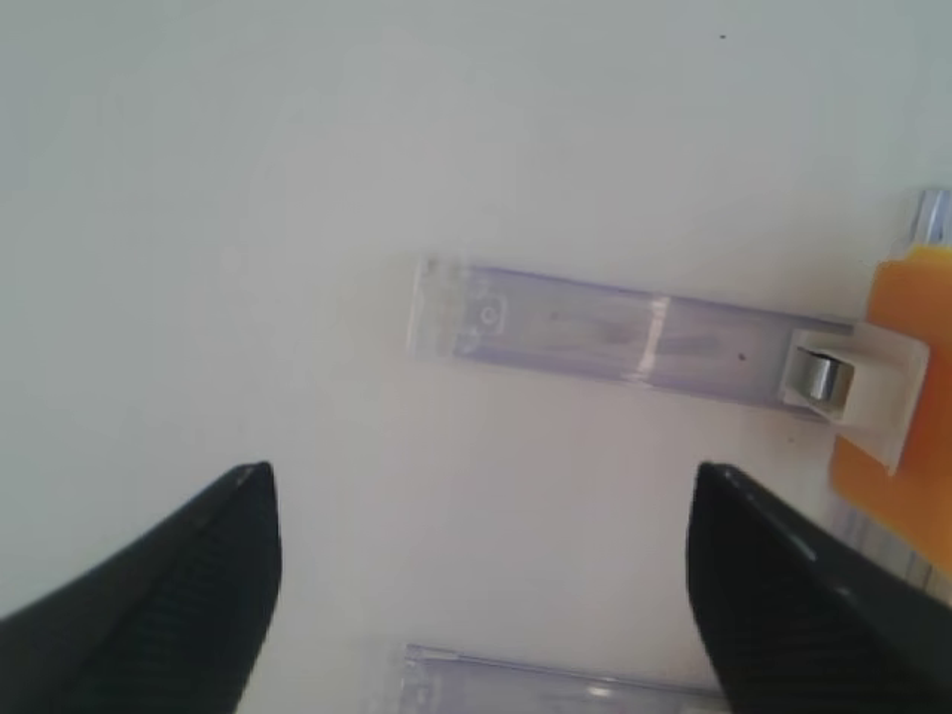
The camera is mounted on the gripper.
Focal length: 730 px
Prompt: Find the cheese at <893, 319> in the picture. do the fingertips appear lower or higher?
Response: The fingertips are lower in the picture.

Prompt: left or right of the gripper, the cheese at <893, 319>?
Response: The cheese at <893, 319>? right.

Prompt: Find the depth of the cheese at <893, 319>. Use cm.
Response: Approximately 23.6cm.

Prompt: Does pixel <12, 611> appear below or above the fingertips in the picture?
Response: Pixel <12, 611> appears below the fingertips in the picture.

